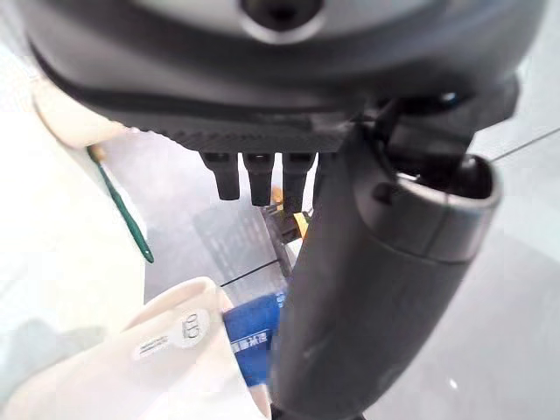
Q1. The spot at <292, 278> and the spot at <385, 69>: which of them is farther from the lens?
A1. The spot at <292, 278>

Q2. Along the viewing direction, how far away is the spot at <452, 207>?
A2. 4.4 cm

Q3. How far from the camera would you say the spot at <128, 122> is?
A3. 6.2 cm

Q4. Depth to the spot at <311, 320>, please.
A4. 6.9 cm

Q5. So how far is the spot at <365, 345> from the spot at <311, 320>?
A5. 1.4 cm

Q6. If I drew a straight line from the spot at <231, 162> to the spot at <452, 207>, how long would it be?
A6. 11.0 cm

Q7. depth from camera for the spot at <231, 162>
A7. 13.6 cm

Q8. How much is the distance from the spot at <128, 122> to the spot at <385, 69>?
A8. 5.6 cm

